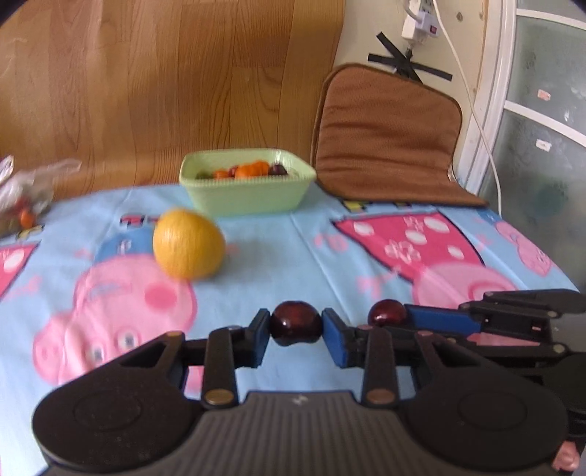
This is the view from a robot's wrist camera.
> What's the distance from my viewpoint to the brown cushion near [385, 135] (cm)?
49.8 cm
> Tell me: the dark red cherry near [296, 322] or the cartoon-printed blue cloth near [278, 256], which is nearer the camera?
The dark red cherry
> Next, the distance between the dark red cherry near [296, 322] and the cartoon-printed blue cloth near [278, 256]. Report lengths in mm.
137 mm
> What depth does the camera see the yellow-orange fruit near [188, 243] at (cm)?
19.7 cm
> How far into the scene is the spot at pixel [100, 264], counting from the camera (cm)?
22.6 cm
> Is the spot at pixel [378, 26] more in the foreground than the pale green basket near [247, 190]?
No
